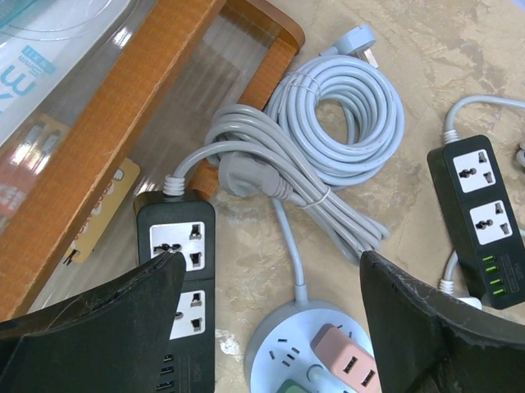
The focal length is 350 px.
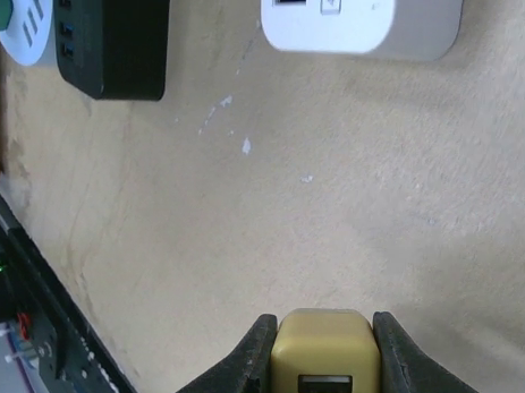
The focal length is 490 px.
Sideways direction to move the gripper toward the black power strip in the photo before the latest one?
right
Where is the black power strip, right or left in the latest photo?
left
